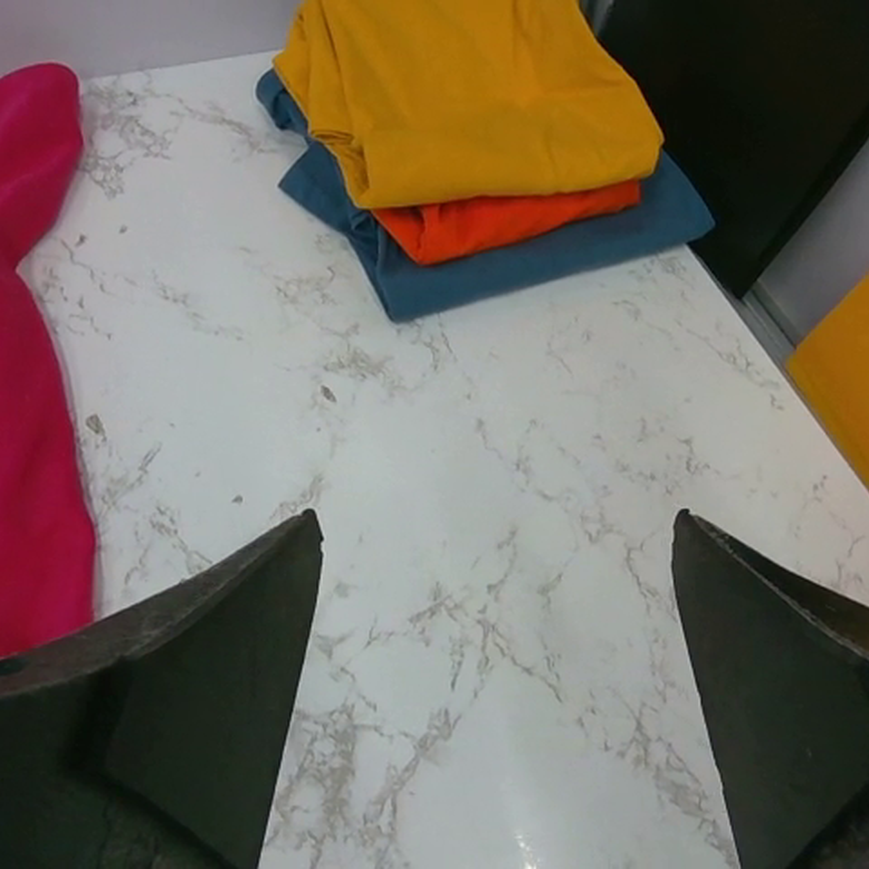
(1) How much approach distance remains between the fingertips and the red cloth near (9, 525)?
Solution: 10.9 cm
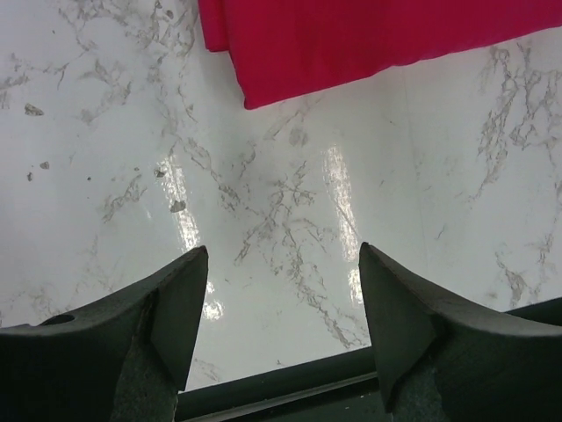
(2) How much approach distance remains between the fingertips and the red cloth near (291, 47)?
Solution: 12.0 cm
